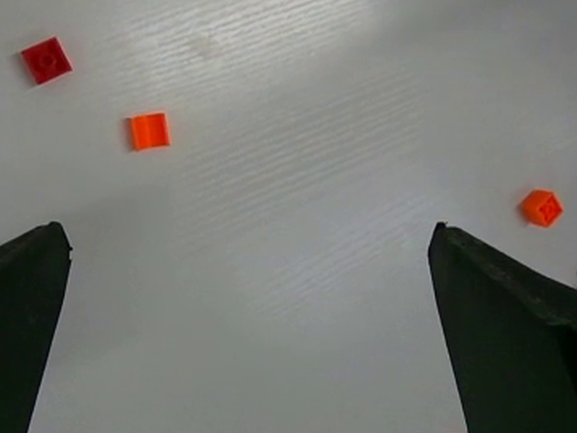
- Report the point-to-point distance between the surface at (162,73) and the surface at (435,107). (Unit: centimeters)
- Best guess: 15.5 centimetres.
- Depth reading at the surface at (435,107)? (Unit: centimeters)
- The surface at (435,107) sits about 35.5 centimetres away.
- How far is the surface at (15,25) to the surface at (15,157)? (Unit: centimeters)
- Close to 5.8 centimetres.
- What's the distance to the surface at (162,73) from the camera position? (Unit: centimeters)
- Looks like 29.3 centimetres.
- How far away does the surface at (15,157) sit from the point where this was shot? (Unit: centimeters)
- It's about 27.5 centimetres away.
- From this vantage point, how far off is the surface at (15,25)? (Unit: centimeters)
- Roughly 26.5 centimetres from the viewpoint.
